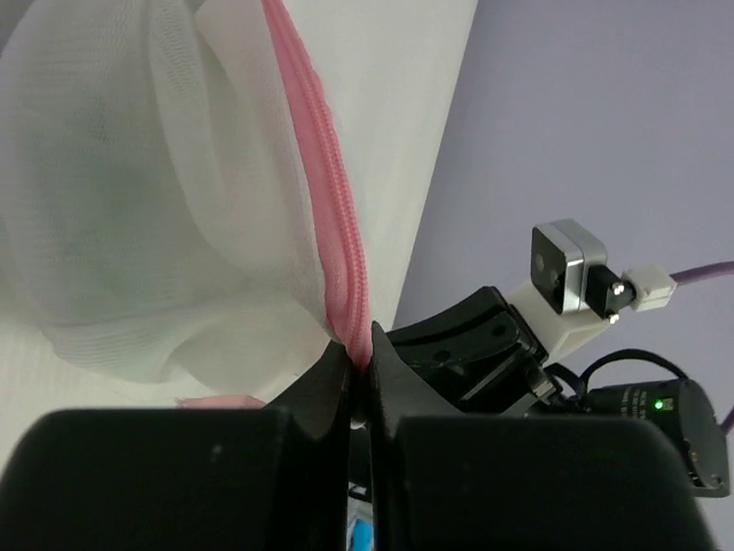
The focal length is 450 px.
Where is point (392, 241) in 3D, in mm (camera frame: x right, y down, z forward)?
(32, -48, 594)

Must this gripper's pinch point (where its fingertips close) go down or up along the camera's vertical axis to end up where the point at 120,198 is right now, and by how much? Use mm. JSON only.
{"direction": "up", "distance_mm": 52}

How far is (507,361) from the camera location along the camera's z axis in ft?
0.78

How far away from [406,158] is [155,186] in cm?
39.5

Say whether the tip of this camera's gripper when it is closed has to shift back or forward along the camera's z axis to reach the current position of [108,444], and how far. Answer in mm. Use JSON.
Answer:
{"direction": "back", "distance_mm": 117}

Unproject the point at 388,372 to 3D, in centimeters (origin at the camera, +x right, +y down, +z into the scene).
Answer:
(0.4, 2.1, 10.1)

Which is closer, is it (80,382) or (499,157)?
(80,382)

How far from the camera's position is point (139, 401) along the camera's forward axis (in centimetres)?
23.5

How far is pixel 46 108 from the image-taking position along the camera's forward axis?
0.510ft

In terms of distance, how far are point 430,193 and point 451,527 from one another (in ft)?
2.65

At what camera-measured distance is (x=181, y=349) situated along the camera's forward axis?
0.731ft

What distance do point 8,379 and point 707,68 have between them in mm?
887

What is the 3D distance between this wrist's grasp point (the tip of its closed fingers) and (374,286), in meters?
0.42

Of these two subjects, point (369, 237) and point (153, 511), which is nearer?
point (153, 511)

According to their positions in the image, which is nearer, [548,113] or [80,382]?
[80,382]

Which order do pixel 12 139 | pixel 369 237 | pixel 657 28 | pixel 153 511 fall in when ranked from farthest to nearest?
1. pixel 657 28
2. pixel 369 237
3. pixel 12 139
4. pixel 153 511

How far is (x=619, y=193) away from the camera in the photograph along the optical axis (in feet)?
2.32

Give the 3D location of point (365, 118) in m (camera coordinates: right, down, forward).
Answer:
(-0.003, -0.143, 0.405)

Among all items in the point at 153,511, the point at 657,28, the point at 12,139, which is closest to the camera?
the point at 153,511

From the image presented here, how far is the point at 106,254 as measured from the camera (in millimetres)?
191

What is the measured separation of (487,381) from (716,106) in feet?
2.27

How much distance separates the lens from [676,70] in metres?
0.68

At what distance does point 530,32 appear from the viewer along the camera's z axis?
0.75 meters

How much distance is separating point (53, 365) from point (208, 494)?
194mm

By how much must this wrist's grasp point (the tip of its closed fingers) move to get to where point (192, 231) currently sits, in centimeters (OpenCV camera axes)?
(-7.8, -4.0, 5.7)

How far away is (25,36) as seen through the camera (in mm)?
142

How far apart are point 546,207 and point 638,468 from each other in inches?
30.56
